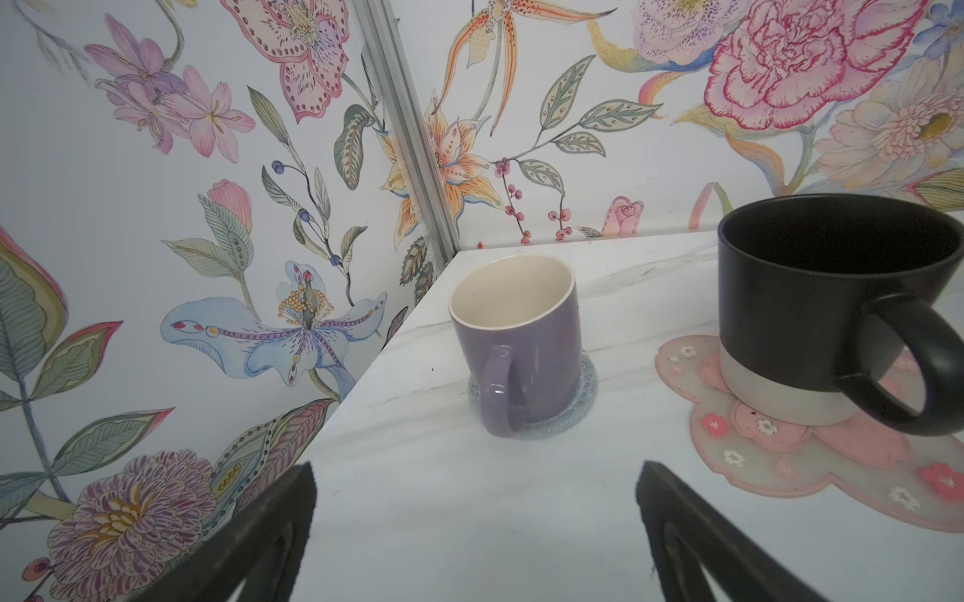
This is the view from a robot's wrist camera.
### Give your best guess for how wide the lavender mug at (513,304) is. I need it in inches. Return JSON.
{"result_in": 2.9}

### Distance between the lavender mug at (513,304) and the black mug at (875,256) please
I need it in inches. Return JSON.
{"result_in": 8.2}

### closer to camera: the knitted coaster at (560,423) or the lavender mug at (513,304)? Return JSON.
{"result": "knitted coaster"}

